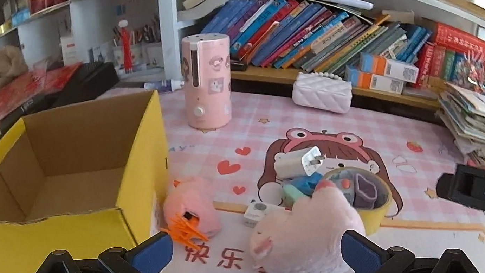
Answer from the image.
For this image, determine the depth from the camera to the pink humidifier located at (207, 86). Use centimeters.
41.0

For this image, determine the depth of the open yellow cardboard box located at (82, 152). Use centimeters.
34.2

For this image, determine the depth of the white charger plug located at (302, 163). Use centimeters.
32.0

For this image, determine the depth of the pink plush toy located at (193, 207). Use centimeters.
25.5

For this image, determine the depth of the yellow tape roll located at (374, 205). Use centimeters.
28.9

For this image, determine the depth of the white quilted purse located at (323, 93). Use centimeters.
50.3

